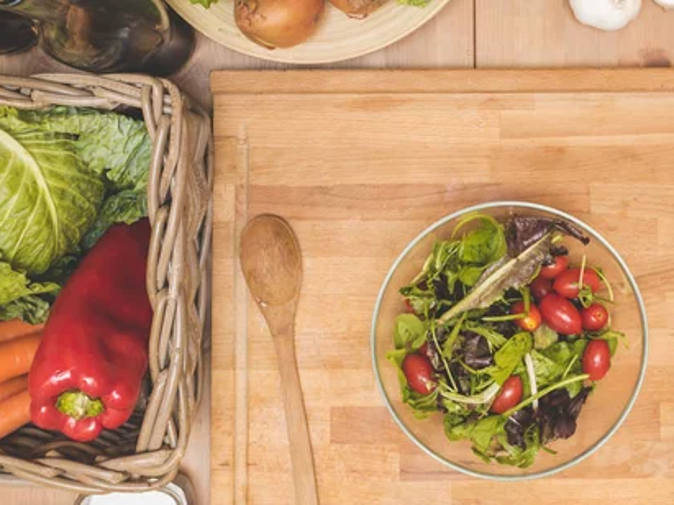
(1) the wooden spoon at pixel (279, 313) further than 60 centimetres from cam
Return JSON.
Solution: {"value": true}
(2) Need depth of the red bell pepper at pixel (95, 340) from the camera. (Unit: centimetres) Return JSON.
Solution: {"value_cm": 87.6}
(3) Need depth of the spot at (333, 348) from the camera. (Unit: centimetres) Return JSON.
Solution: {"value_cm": 96.2}
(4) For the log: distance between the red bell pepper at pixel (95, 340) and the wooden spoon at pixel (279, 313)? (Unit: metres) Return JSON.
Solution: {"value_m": 0.145}
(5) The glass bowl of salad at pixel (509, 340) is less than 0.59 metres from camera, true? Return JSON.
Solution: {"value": false}
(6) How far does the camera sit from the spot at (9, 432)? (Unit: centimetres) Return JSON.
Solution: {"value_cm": 91.3}
